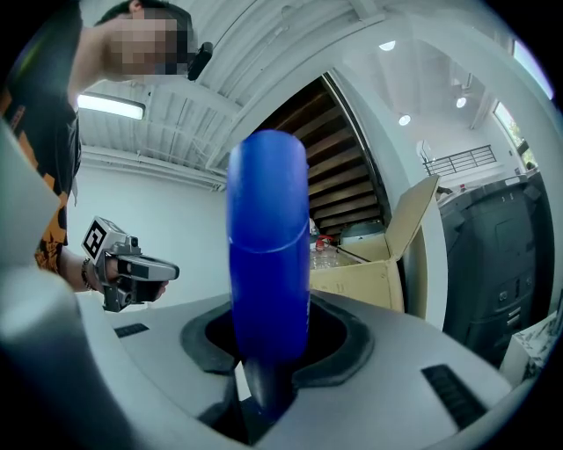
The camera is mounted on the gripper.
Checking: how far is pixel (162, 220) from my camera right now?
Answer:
Maybe 184.4 cm.
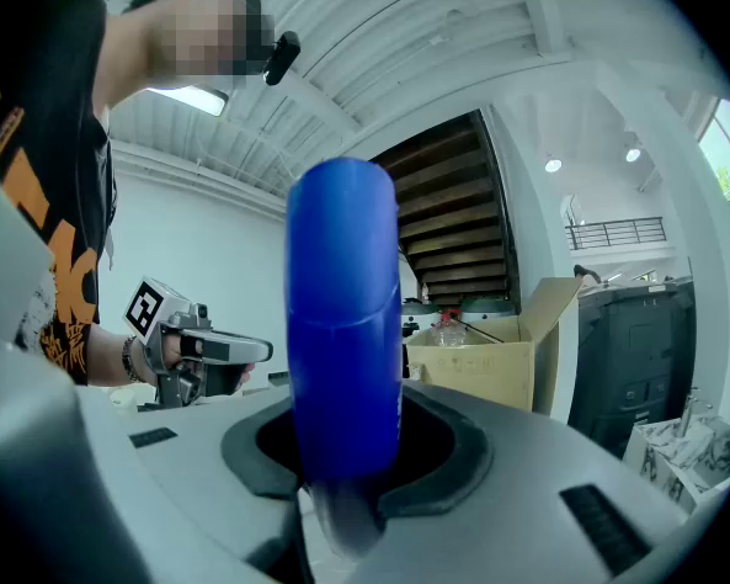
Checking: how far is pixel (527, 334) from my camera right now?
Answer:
Maybe 67.8 cm.
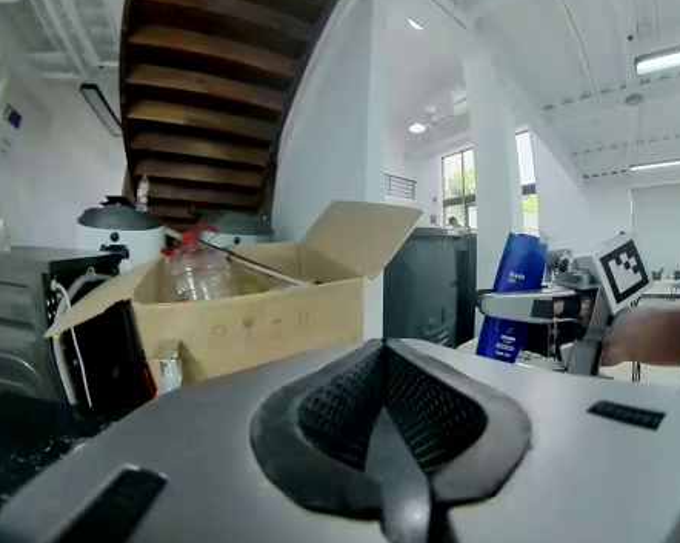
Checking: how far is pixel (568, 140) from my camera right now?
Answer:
Maybe 218.9 cm.
